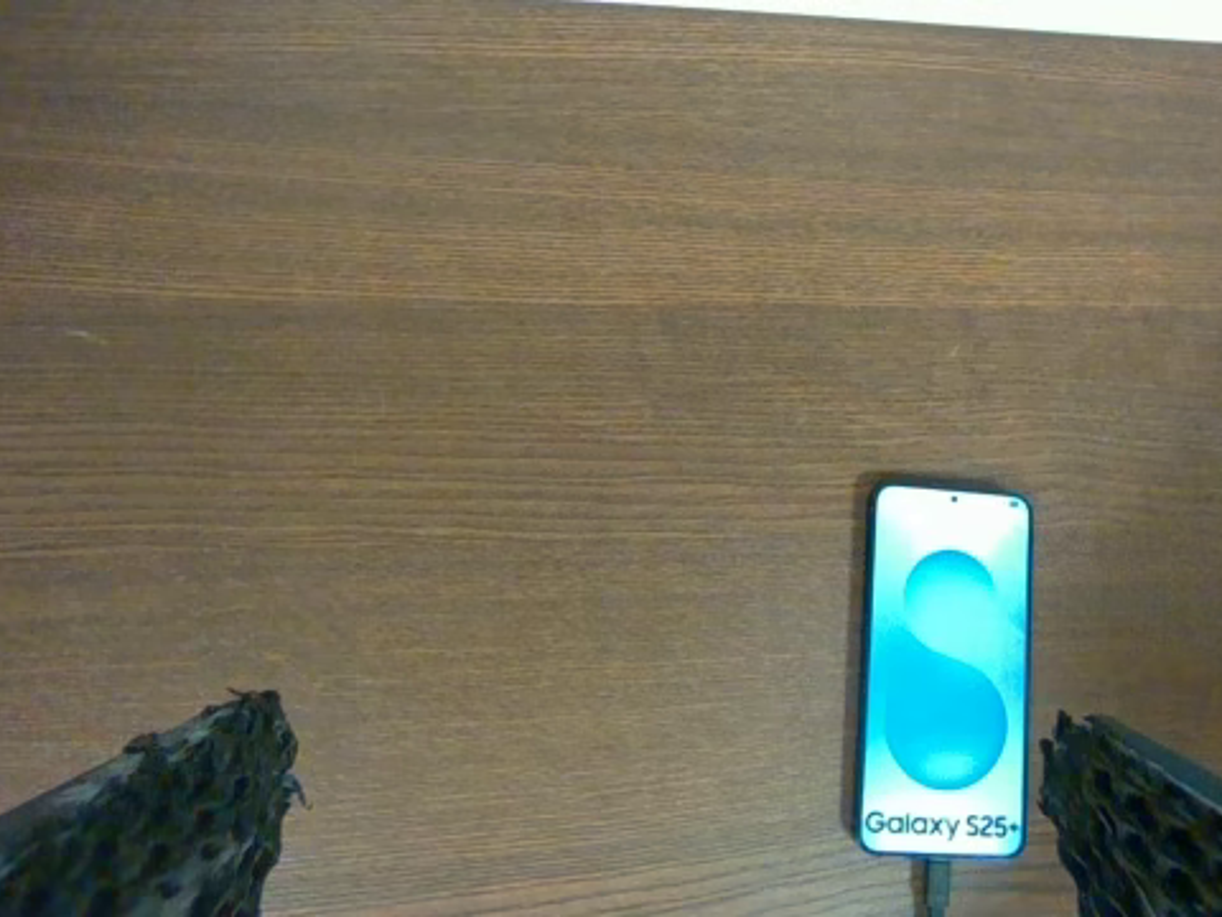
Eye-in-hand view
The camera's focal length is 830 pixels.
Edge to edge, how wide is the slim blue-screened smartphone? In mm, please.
approximately 75 mm

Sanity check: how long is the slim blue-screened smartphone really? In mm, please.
approximately 159 mm

